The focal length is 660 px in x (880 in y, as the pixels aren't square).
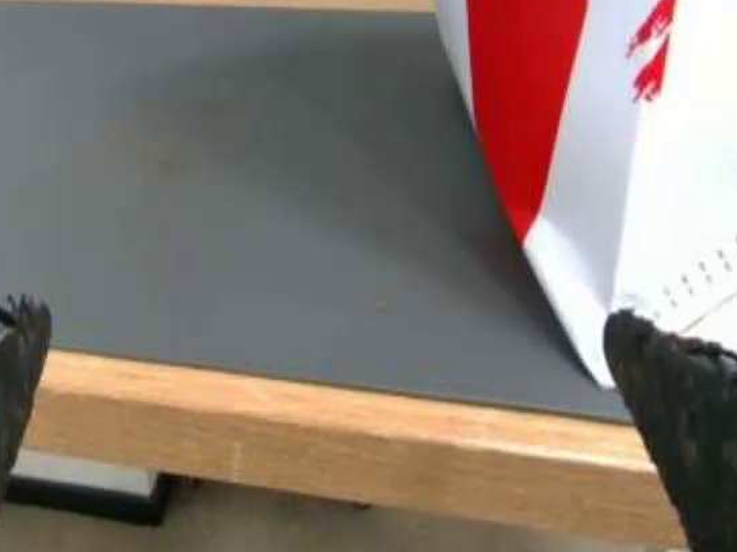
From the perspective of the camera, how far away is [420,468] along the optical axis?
23.5 centimetres

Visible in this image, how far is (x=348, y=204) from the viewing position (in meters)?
0.328

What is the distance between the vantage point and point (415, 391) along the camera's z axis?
0.776ft

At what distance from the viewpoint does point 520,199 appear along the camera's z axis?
0.246 m

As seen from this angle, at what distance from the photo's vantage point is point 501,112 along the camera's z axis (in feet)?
0.803

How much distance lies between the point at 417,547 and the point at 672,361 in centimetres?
114.5

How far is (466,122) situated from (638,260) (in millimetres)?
199

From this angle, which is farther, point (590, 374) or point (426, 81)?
point (426, 81)

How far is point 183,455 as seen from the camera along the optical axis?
0.239 metres

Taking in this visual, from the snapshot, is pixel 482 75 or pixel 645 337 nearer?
pixel 645 337

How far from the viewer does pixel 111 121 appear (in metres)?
0.383

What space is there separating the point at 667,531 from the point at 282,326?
0.474 feet

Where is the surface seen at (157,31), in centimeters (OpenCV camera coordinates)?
(-16.8, -14.7, 51.7)

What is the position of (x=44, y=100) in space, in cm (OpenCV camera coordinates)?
(-20.8, -8.5, 40.2)

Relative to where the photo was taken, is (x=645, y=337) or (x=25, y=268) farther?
(x=25, y=268)

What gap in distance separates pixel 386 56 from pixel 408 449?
308 mm

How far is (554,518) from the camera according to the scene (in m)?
0.240
